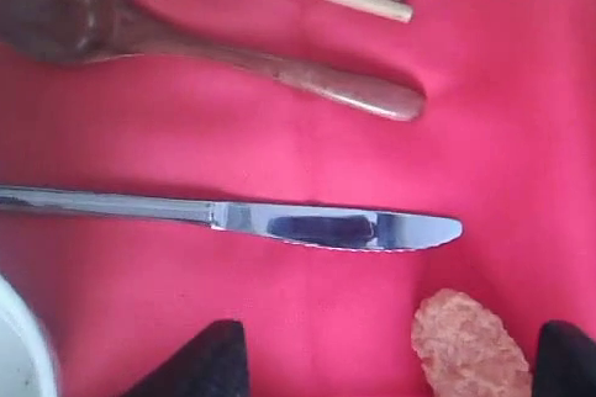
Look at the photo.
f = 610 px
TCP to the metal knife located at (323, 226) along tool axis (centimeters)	13
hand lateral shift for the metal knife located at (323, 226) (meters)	left 0.03
